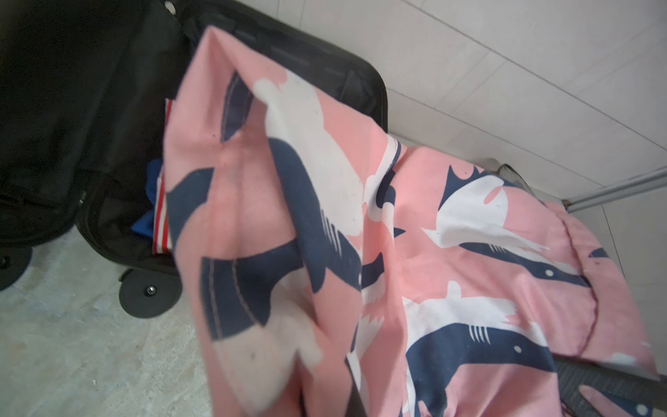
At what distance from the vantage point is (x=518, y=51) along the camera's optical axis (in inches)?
15.20

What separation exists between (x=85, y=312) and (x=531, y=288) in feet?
1.51

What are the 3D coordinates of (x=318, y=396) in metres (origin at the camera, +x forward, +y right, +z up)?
(0.064, -0.001, -0.045)

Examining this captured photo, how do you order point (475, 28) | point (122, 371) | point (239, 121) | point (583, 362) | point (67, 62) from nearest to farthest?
point (239, 121), point (583, 362), point (67, 62), point (122, 371), point (475, 28)

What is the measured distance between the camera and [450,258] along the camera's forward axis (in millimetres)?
203

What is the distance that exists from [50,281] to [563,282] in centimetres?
53.3

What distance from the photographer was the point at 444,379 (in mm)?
169

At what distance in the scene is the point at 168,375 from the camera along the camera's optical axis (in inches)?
11.06

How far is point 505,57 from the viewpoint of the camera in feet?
1.30

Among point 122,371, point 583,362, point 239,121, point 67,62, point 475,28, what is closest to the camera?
point 239,121

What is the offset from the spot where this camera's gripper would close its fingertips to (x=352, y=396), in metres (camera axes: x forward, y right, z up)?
(-0.029, 0.009, 0.005)

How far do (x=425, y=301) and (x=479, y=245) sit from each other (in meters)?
0.08

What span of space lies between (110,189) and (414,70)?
50.4 cm

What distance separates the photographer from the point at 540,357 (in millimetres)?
173

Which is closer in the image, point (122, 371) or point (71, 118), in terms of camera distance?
point (71, 118)

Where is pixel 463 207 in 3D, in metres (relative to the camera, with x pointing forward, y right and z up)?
(0.218, 0.132, 0.011)

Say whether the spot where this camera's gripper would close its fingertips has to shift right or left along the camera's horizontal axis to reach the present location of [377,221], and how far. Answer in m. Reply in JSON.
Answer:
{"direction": "right", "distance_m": 0.042}

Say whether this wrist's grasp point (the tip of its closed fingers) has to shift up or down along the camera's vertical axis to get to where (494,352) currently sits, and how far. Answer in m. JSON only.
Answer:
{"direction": "down", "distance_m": 0.043}

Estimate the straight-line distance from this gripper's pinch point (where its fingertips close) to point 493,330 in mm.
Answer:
166

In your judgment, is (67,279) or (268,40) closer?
(67,279)

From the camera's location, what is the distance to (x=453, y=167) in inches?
8.34

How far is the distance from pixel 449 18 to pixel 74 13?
474 millimetres

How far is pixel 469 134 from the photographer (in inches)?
21.57

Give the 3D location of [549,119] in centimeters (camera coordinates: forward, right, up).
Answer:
(48.2, 46.9, 19.7)

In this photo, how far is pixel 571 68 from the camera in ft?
1.29

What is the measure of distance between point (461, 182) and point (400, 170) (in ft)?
0.22

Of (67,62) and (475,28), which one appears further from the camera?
(475,28)
